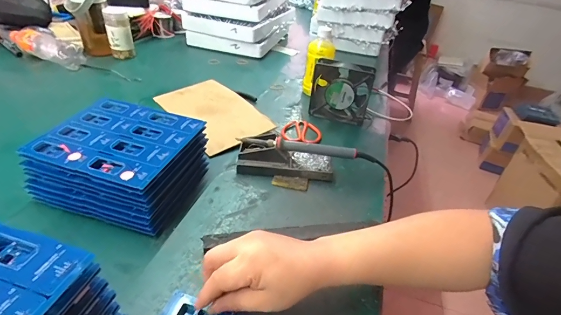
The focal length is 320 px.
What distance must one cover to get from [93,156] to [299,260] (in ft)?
1.00

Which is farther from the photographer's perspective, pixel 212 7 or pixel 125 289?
pixel 212 7

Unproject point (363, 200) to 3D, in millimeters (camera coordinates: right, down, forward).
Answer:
(133, 69, 511)

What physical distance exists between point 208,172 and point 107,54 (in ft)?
1.95

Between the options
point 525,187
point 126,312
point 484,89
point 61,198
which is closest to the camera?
point 126,312

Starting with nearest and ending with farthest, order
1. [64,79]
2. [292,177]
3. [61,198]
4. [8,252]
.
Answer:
1. [8,252]
2. [61,198]
3. [292,177]
4. [64,79]

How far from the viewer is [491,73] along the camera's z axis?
227.1cm

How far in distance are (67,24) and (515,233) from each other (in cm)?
120.2

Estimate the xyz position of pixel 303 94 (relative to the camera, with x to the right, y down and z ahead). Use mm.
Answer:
(57, -159, 796)

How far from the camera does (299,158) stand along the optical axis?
56.4cm

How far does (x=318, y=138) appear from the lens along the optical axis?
62.8 cm

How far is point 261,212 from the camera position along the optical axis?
1.543ft

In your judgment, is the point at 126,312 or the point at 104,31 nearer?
the point at 126,312

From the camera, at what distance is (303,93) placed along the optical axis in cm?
79.5

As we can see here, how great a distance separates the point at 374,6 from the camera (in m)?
1.00

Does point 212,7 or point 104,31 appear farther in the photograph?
point 212,7

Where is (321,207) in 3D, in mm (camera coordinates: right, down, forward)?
(62, 76, 486)

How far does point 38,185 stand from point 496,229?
1.816ft

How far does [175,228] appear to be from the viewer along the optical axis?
0.43 metres

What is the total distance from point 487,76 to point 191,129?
254.6cm

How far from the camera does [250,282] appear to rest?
0.963ft

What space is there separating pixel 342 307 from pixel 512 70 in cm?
248.0

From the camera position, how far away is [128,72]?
3.027 feet
